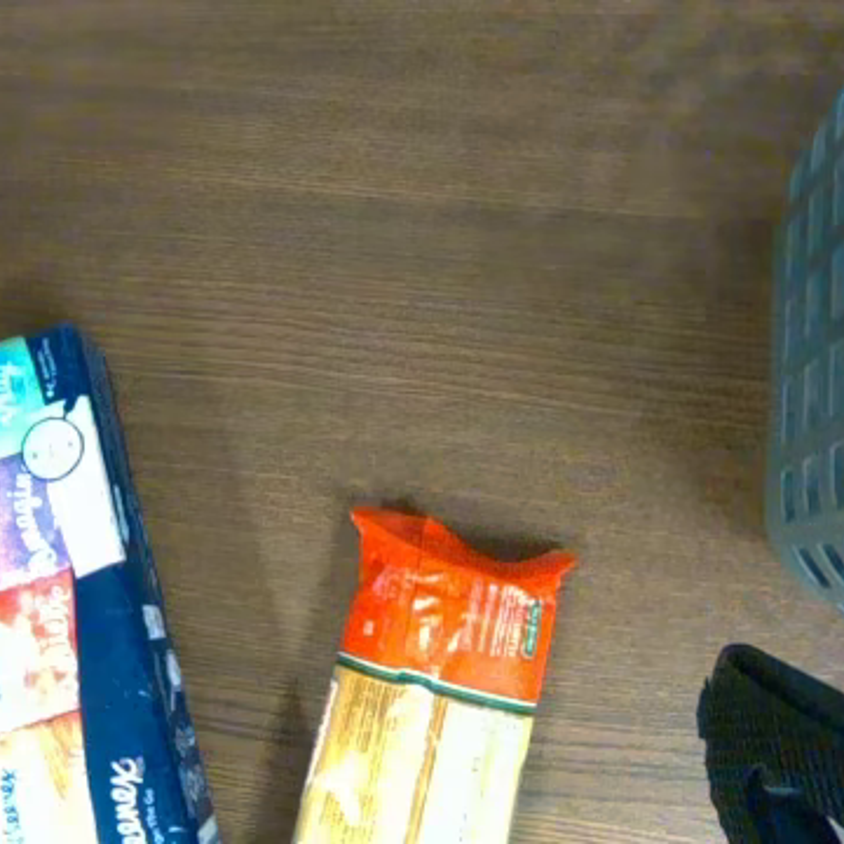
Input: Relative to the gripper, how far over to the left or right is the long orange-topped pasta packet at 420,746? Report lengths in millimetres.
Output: Roughly 35mm to the right for the long orange-topped pasta packet at 420,746.
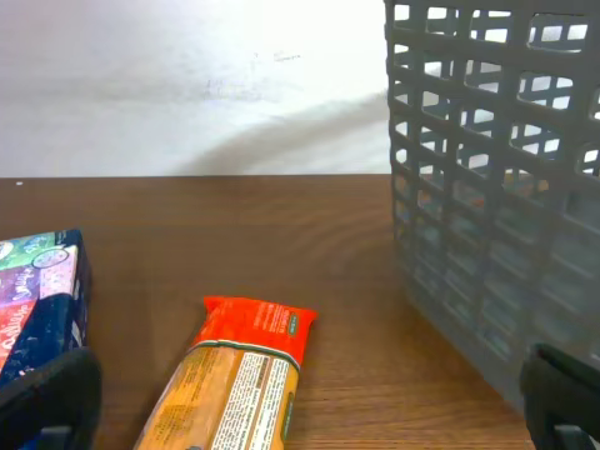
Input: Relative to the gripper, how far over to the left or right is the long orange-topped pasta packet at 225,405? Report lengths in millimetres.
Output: Roughly 59mm to the left for the long orange-topped pasta packet at 225,405.
